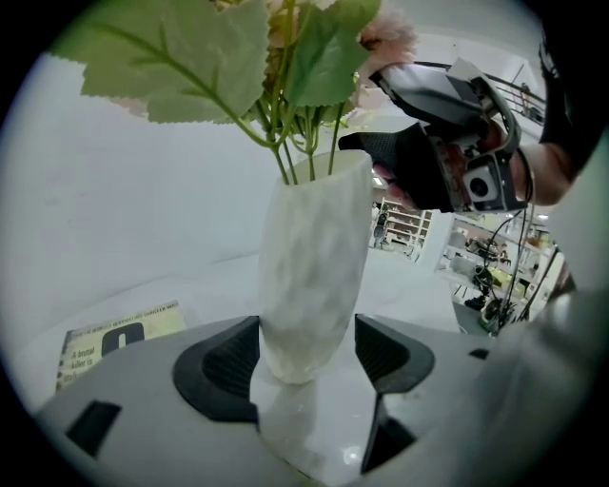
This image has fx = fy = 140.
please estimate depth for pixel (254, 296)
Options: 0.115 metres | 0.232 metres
0.232 metres
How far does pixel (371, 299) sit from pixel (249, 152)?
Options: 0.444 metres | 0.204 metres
0.444 metres
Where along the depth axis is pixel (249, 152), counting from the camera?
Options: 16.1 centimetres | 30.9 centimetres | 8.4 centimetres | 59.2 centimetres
30.9 centimetres
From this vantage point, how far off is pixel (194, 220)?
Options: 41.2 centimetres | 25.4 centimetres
25.4 centimetres
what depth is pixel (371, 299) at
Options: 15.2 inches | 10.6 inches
10.6 inches
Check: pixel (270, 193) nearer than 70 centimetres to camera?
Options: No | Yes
Yes
